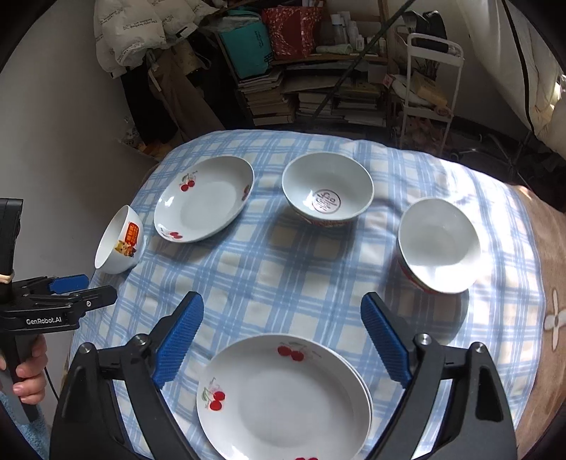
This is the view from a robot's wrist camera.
Operator: If you measured straight from the point at (437, 282) to the point at (211, 390) with a ruler, what would you get in millimeters? Tell me briefly.
Robot: Approximately 291mm.
Operator: If you measured straight from the point at (305, 320) to the point at (147, 373) with a ruler, what would you get in millimeters? Tell me briefly.
Robot: Approximately 198mm.
Operator: If you measured straight from the point at (394, 242) to the point at (148, 297) with a ruler, what would you get in millimeters? Tell me briefly.
Robot: Approximately 357mm.
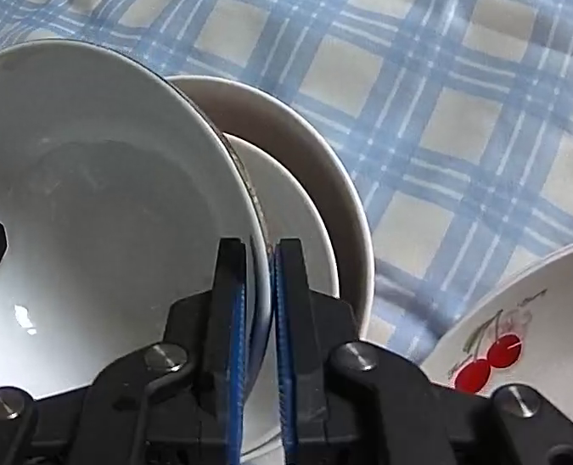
Operator: If you measured straight from the point at (486, 49) to the point at (186, 461) with a ruler, what would you get in millimeters? Tell me briefly.
Robot: Approximately 202mm.
Operator: If you measured straight from the point at (317, 446) to the point at (396, 96) with a ruler, what would you get in millimeters? Tell me briefly.
Robot: Approximately 171mm.
Operator: If you measured straight from the point at (510, 133) to the point at (35, 232) with a ruler, what would you get in millimeters? Tell me briefly.
Robot: Approximately 182mm.
